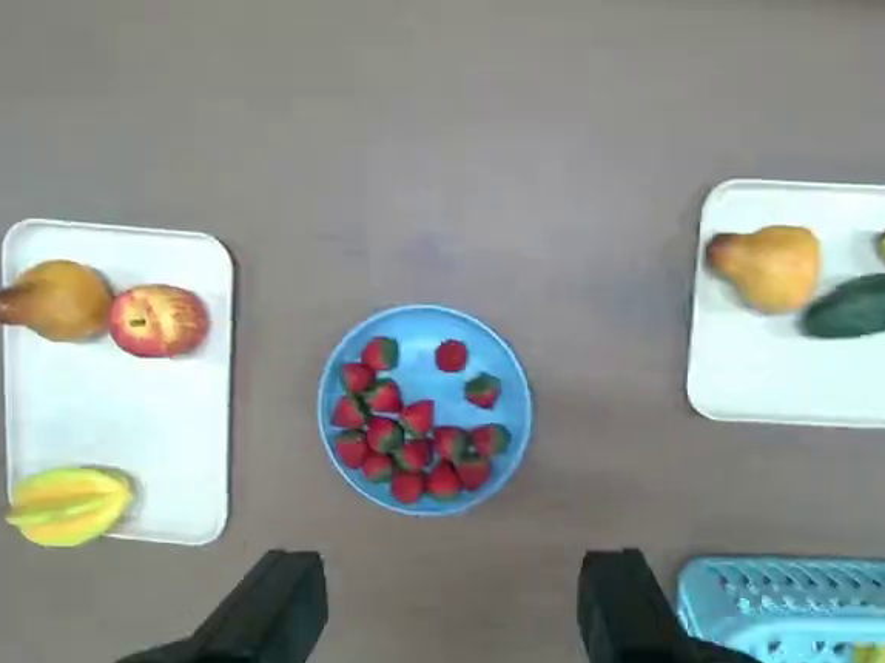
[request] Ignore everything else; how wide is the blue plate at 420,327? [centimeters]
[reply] Just about 19.9 centimeters.
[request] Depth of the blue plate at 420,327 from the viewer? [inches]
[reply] It's about 22.0 inches away.
